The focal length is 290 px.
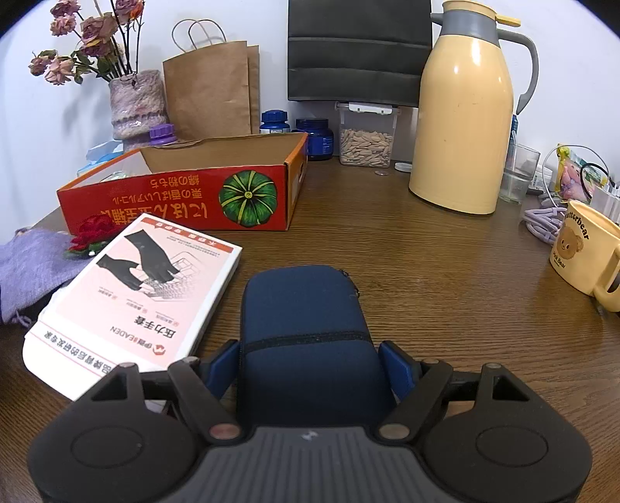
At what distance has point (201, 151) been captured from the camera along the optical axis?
0.44 m

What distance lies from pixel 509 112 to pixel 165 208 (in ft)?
1.42

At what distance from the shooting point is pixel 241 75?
44.3 centimetres

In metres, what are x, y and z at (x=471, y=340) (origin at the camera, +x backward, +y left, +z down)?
(-0.171, -0.109, 0.042)

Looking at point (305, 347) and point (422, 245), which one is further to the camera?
point (422, 245)

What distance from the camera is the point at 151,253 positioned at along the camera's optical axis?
0.582 ft

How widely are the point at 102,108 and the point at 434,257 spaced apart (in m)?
0.85

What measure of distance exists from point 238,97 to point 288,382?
21.45 inches

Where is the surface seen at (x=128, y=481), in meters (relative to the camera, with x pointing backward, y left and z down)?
(-0.034, 0.033, 0.037)

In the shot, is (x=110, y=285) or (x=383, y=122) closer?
(x=110, y=285)

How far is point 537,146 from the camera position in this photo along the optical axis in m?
0.48

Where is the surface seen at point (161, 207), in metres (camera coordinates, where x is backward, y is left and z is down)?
(-0.270, 0.159, -0.076)

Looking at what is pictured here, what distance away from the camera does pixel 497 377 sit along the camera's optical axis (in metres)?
0.07

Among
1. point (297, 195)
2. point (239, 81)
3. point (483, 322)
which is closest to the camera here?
point (483, 322)

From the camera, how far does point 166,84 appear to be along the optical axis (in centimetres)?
46.1

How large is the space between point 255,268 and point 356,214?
14.8cm

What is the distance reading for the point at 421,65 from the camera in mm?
361

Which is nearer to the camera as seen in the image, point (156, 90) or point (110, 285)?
point (110, 285)

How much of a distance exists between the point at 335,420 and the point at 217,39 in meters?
0.70

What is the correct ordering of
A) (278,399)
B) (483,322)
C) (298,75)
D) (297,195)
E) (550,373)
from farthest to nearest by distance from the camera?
(298,75)
(297,195)
(483,322)
(550,373)
(278,399)

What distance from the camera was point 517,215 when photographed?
0.36 m

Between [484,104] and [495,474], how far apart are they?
37.2 cm

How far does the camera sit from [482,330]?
17.7 cm
